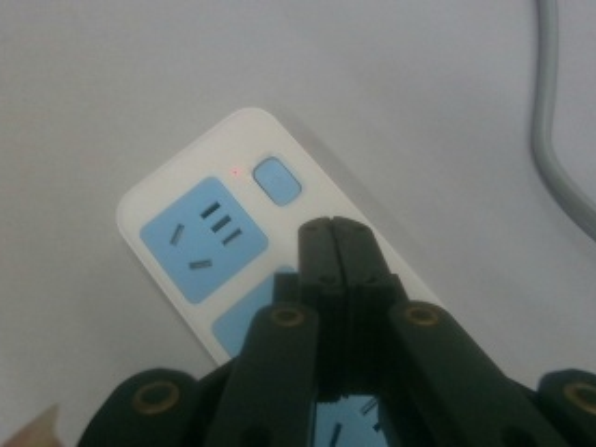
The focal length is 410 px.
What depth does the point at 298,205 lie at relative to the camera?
0.470ft

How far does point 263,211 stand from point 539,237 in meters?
0.117

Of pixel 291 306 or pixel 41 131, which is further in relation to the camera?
pixel 41 131

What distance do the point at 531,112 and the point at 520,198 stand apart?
0.135 feet

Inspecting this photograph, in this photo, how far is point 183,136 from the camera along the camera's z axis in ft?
0.590

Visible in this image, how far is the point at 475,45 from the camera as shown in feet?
0.621

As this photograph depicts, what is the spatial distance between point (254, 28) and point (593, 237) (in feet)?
0.579

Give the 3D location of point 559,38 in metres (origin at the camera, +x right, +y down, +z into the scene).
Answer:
(0.123, -0.087, 0.190)

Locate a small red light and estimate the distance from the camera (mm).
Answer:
[237, 170], 146 mm

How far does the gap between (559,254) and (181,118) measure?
173mm

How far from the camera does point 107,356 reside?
16.0 centimetres

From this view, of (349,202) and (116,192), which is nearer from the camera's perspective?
(349,202)

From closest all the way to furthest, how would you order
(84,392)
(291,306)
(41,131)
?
(291,306), (84,392), (41,131)

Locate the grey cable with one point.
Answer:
(583,209)

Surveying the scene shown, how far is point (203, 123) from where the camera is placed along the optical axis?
0.595 feet

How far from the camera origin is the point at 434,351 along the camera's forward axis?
0.209ft

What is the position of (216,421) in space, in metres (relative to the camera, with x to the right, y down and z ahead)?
(-0.010, 0.025, 0.050)

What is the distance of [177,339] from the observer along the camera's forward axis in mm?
161

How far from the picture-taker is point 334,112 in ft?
0.597
